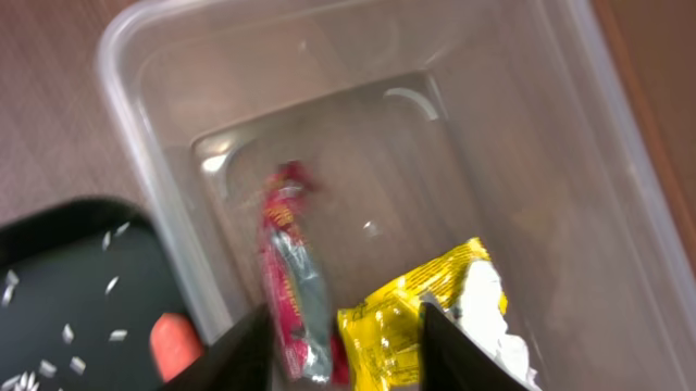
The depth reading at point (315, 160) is 8 in.
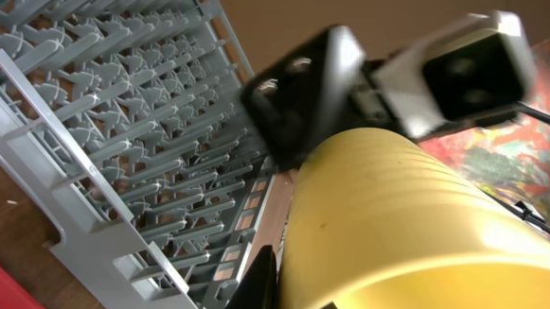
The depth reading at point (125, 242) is 11 in.
